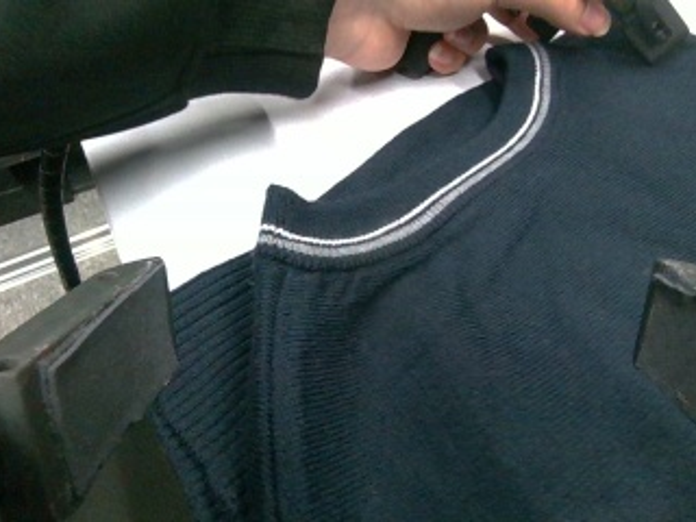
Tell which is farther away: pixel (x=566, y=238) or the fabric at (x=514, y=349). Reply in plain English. Of the pair pixel (x=566, y=238) and the fabric at (x=514, y=349), the one farther out is pixel (x=566, y=238).
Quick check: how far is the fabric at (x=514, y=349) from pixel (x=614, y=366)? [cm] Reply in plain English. The distance of the fabric at (x=514, y=349) from pixel (x=614, y=366) is about 2.9 centimeters.
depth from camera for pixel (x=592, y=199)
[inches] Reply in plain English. The z-distance from the camera to pixel (x=592, y=199) is 7.2 inches.
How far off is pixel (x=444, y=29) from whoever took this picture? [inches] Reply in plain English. In camera coordinates, pixel (x=444, y=29) has a depth of 9.0 inches.
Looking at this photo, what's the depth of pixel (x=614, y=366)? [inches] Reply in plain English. From where the picture was taken, pixel (x=614, y=366) is about 5.4 inches away.
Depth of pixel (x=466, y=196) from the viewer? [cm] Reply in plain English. Measured from the camera, pixel (x=466, y=196) is 18.2 centimeters away.
